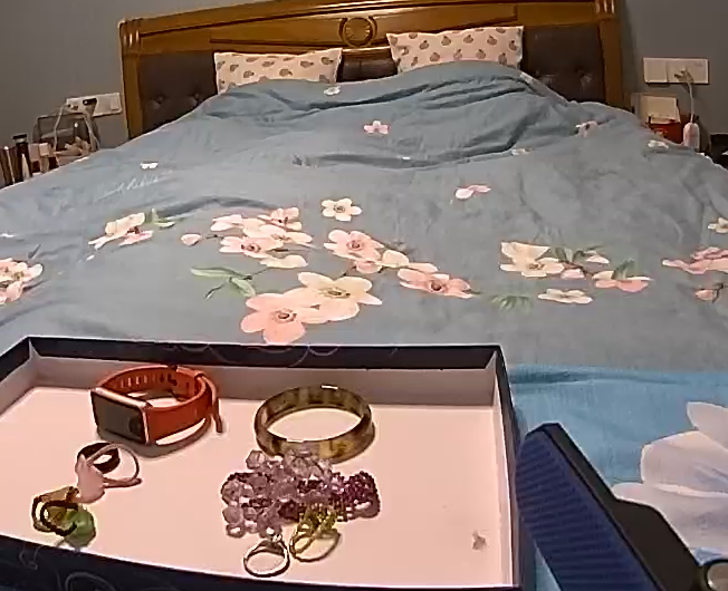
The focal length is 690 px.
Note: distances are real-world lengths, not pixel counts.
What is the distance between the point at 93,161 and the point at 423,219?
1.001m

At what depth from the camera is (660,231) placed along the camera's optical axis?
95.4 cm

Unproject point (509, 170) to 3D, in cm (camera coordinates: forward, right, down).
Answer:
(131.8, 29.2, -24.1)

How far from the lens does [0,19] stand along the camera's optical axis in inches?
95.83

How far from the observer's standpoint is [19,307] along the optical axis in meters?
0.701

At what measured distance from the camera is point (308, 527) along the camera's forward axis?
0.285 metres

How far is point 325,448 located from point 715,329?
0.470 m

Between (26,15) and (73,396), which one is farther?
(26,15)

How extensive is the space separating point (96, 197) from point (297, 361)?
0.993 metres

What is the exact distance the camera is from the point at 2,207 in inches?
49.43

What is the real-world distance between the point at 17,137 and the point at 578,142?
7.444 ft

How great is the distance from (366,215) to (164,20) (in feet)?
5.701

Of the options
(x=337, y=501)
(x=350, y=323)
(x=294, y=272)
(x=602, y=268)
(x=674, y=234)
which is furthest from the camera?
(x=674, y=234)

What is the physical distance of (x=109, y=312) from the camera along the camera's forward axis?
0.648m

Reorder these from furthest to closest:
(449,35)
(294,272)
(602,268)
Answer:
(449,35)
(602,268)
(294,272)

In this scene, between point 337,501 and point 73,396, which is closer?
point 337,501

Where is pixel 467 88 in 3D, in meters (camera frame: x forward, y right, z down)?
(1.915, 0.313, -0.589)

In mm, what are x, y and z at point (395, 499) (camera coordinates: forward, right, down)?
(304, 17, 92)

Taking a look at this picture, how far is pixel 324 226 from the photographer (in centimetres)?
94.0

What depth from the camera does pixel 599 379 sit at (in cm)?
38.1

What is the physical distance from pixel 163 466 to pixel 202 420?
0.045m

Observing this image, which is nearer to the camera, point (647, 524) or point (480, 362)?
point (647, 524)

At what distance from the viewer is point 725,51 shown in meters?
2.113
